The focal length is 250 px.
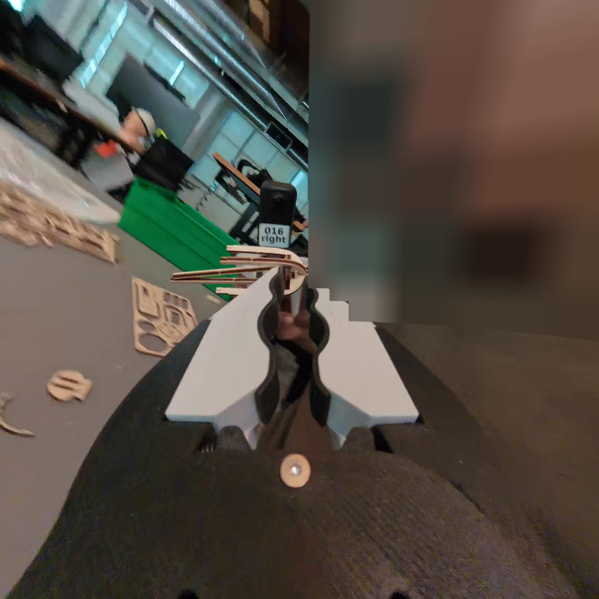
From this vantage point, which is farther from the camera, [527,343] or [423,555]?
[527,343]

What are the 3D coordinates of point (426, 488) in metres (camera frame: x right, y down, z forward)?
(0.024, 0.036, 0.048)

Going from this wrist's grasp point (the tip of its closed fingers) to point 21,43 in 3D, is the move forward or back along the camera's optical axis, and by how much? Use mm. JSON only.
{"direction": "forward", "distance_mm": 1478}

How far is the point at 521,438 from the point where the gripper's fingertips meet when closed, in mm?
168

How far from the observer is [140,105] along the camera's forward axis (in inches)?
195.85

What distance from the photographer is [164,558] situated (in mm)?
40

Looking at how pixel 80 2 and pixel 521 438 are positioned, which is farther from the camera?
pixel 80 2

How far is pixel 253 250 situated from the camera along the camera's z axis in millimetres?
151

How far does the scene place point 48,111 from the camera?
1.883m

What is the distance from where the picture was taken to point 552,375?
169 millimetres

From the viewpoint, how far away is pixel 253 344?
0.086 meters

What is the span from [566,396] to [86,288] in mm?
436

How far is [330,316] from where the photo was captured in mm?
100

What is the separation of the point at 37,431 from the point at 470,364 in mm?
305

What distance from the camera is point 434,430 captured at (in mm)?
61

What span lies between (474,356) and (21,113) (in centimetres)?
569.5

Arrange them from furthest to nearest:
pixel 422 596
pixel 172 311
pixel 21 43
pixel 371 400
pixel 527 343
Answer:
pixel 21 43 > pixel 172 311 > pixel 527 343 > pixel 371 400 > pixel 422 596

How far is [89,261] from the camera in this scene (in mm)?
334

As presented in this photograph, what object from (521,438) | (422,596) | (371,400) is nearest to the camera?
(422,596)

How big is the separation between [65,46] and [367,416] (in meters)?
3.743

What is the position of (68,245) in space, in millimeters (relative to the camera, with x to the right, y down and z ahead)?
(-306, -72, 332)

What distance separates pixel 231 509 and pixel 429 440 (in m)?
0.045

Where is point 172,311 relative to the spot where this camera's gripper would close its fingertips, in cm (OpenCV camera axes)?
(-18.6, 3.2, 21.6)

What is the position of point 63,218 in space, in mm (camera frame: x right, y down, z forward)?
(-349, -120, 372)

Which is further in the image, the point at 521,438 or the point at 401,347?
the point at 521,438

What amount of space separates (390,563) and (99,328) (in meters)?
0.300

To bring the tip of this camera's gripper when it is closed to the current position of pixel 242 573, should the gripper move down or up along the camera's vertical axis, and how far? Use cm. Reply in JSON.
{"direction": "down", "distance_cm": 5.6}
